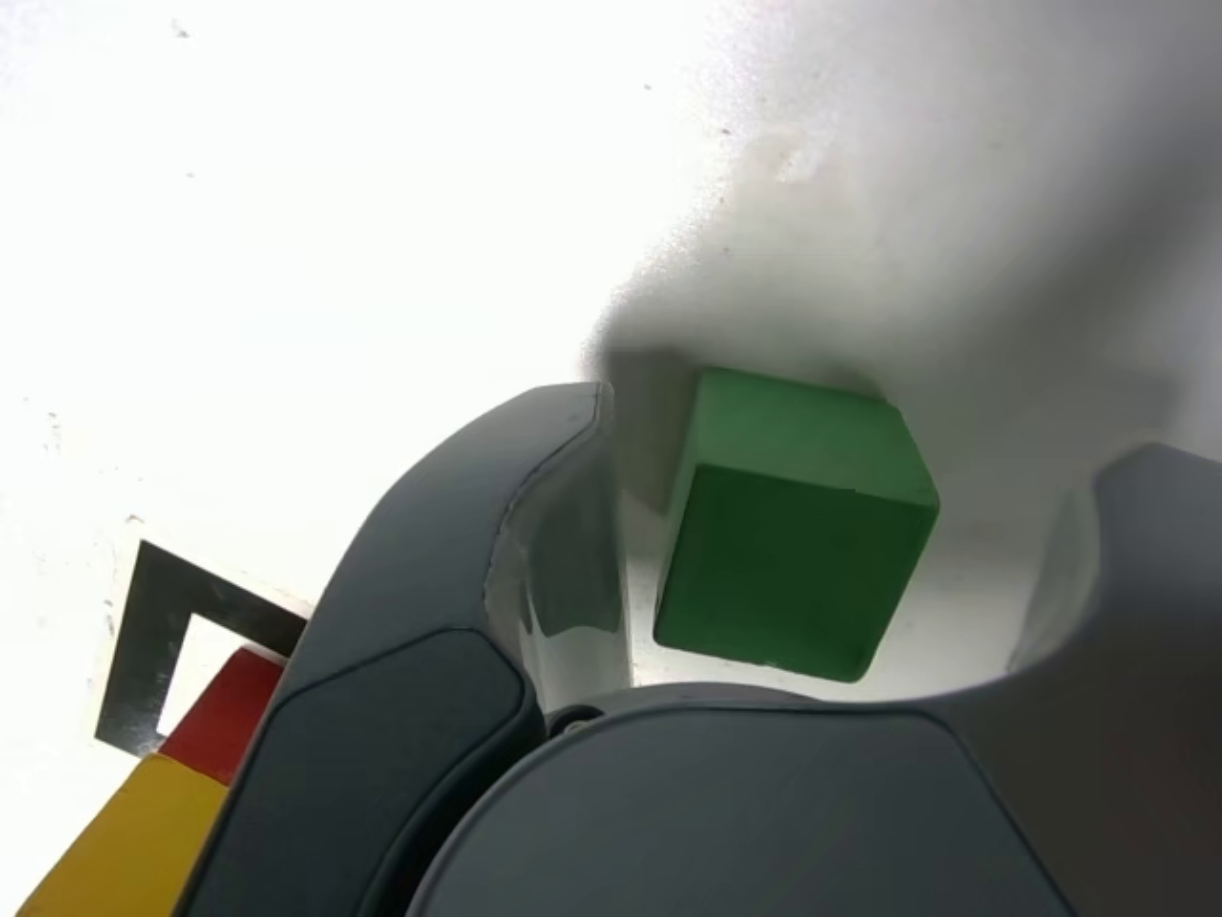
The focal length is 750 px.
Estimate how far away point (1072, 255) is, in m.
0.133
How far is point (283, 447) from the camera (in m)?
0.177
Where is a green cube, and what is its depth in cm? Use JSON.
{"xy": [804, 511], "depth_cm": 12.0}
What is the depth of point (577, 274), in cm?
14.7
